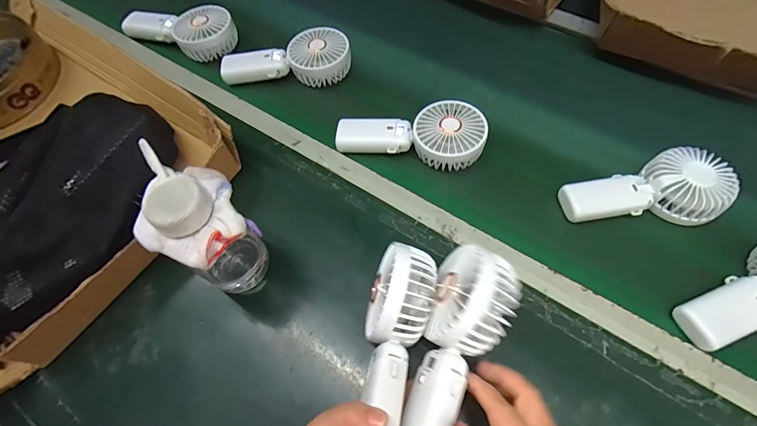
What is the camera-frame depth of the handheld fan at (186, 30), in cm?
58.1
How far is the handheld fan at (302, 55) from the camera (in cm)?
54.0
